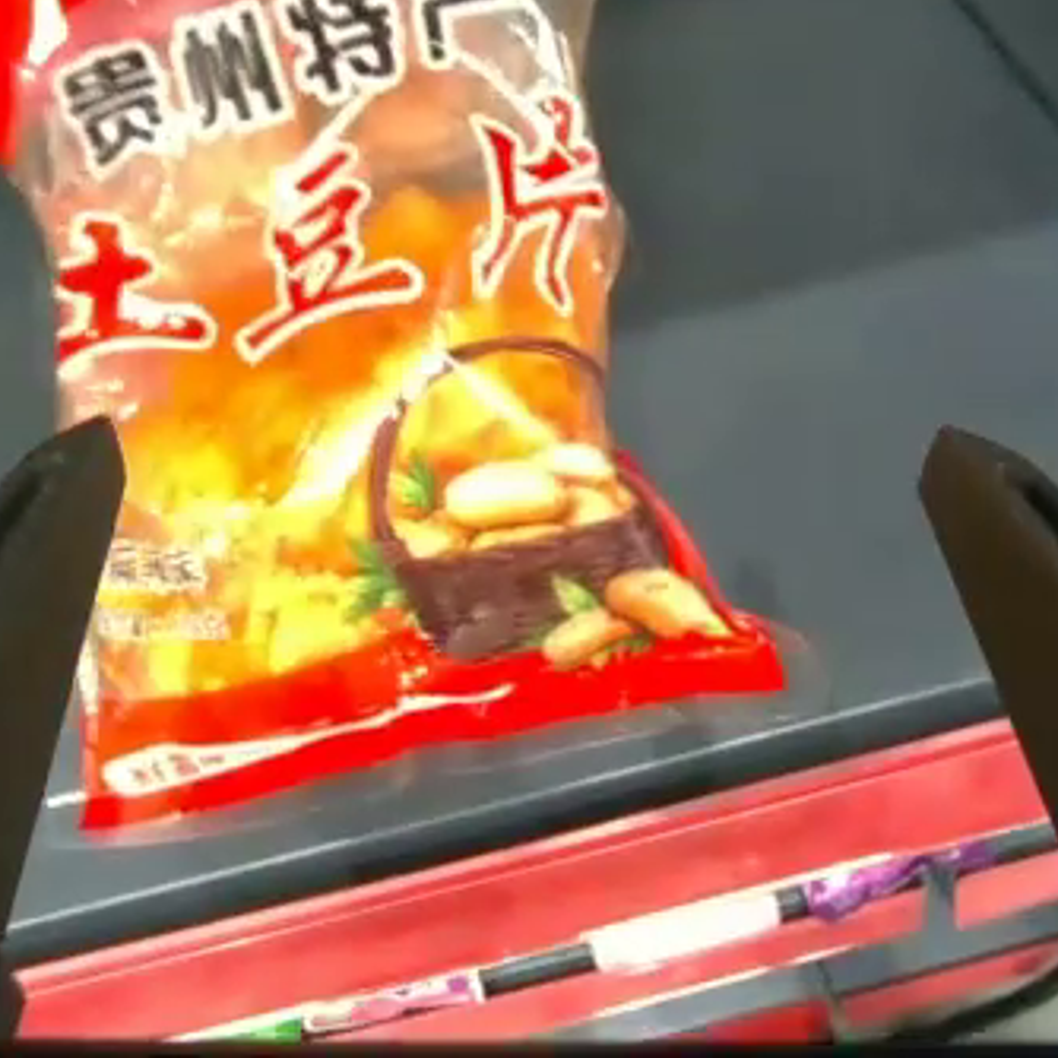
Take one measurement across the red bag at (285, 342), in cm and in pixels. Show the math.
Real size ~ 14.0 cm
Edges: (61, 390), (616, 273)
Size in the image = sqrt((616 - 61)**2 + (390 - 273)**2) = 567 px
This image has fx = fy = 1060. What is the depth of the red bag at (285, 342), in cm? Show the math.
Distance = focal length * real size / size in the image = 1060 * 14.0 / 567 = 26.2 cm
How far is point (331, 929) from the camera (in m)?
0.264
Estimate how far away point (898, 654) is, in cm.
27.4
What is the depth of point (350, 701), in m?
0.261
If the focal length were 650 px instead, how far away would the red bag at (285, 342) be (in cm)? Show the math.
Distance = focal length * real size / size in the image = 650 * 14.0 / 567 = 16.0 cm
